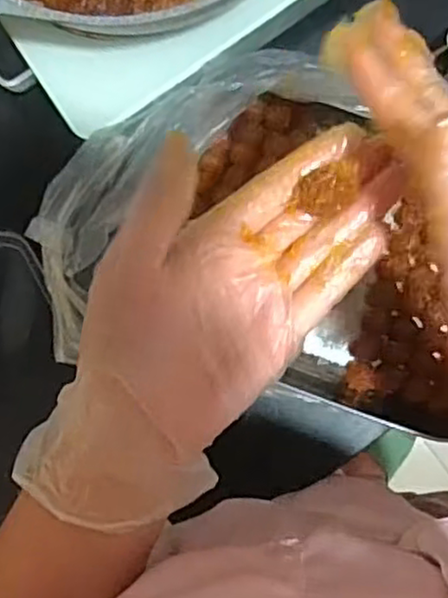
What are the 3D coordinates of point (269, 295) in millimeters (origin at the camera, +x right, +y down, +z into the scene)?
(19, -1, 292)

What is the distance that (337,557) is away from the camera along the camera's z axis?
271 millimetres

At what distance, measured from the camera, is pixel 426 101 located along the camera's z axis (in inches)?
11.12

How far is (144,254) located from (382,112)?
10.9cm

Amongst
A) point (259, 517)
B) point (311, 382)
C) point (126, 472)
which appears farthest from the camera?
point (311, 382)

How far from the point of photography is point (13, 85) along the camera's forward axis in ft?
1.67

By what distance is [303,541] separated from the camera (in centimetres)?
28.4

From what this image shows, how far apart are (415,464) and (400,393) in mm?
784

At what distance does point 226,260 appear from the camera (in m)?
0.29

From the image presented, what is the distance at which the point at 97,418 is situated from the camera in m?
0.27

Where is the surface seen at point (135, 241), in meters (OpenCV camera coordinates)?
(-0.035, -0.022, 0.270)

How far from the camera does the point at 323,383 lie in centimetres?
50.0

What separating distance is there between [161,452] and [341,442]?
264mm

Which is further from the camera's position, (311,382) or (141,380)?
(311,382)

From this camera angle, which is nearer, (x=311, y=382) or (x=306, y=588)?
(x=306, y=588)

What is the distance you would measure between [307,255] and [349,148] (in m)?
0.05

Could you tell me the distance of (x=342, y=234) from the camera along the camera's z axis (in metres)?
0.29

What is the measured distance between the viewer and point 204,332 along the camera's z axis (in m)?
0.28

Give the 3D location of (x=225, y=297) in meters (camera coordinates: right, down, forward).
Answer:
(0.001, -0.001, 0.288)

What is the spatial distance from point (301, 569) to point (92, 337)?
11.9 centimetres

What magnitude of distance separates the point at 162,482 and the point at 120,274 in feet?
0.28

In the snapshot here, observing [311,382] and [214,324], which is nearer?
[214,324]

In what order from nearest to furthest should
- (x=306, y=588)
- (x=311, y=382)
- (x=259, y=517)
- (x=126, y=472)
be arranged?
(x=306, y=588) < (x=126, y=472) < (x=259, y=517) < (x=311, y=382)
